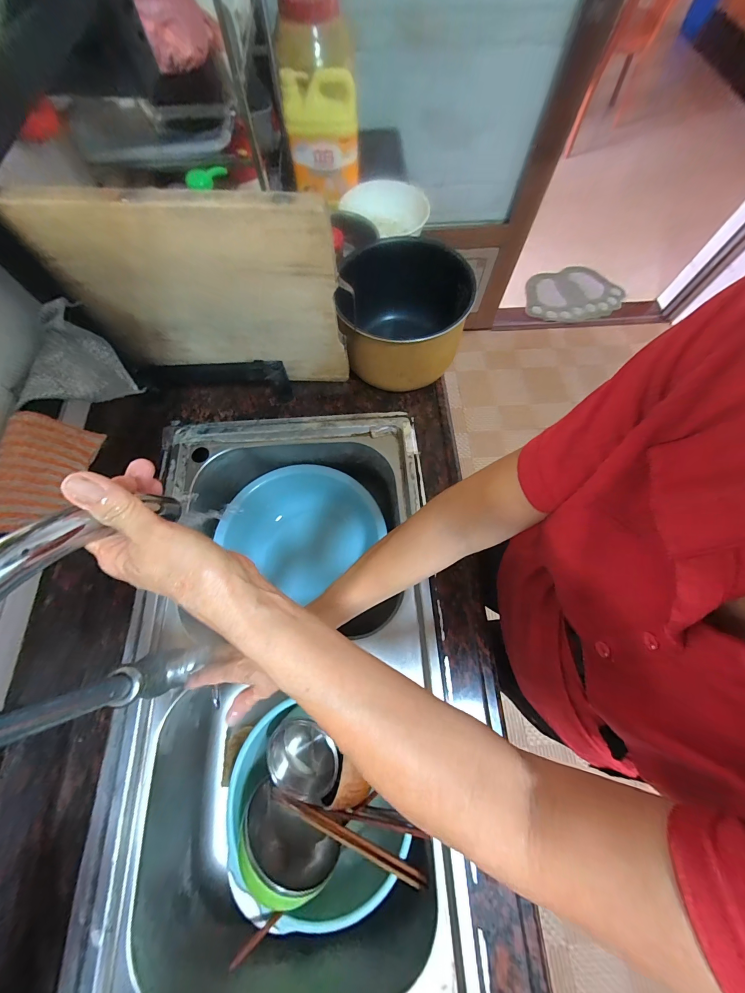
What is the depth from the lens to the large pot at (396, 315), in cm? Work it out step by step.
Edges: (404, 237), (404, 392)
Physical size parallel to the image plane: about 27.7 cm
Apparent size = 392 - 237 = 155 px
Focal length: about 330 px
Distance from the camera = focal length * physical size / apparent size = 330 * 27.7 / 155 = 59.0 cm
